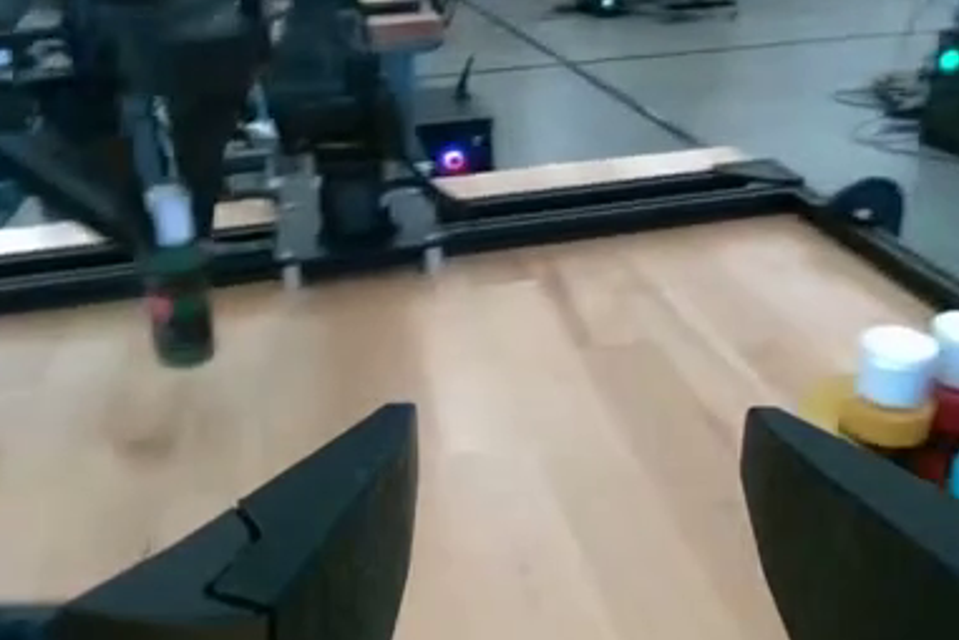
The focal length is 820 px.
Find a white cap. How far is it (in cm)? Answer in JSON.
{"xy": [899, 354], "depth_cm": 30.5}
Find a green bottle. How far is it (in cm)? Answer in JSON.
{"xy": [177, 260], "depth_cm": 42.6}
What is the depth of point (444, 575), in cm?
35.0
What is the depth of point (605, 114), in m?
4.060
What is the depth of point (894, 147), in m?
3.478
